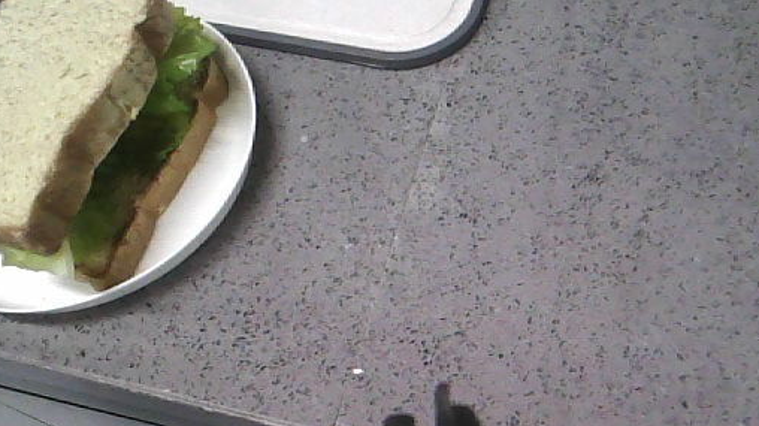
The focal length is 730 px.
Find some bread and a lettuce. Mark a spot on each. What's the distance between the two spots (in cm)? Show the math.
Bread: pixel (56, 75), depth ≈ 31.7 cm
Lettuce: pixel (142, 150), depth ≈ 34.7 cm
Offset in the image plane ≈ 3.7 cm
Depth offset = 34.7 − 31.7 = 3.0 cm
Straight-line distance = √(offset in the image plane² + depth offset²) = √(3.7² + 3.0²) = 4.8 cm
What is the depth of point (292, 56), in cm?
40.1
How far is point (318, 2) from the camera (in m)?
0.406
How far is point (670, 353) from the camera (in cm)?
30.6
